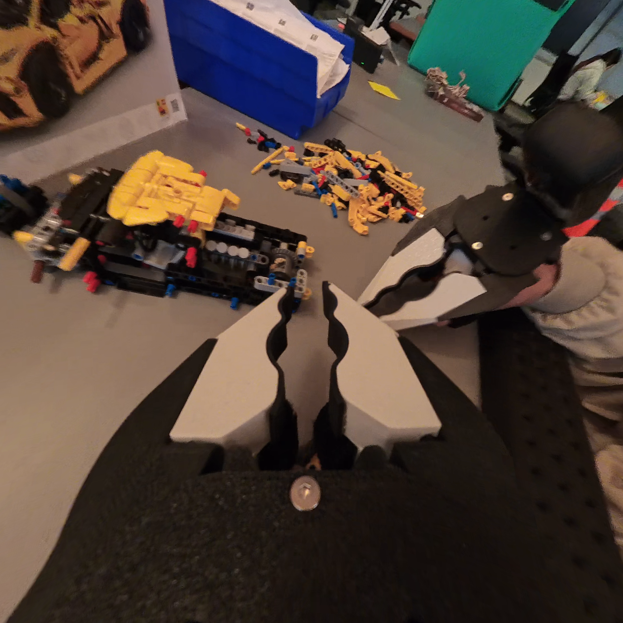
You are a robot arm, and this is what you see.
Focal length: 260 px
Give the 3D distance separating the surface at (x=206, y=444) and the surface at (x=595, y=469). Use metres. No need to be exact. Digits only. 0.31
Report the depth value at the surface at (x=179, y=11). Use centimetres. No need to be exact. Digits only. 33
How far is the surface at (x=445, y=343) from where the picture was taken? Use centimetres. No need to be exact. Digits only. 27
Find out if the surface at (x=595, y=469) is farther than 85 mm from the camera yes
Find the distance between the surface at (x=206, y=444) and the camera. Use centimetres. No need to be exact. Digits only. 6
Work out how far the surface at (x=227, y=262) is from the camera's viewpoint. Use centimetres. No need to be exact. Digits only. 22
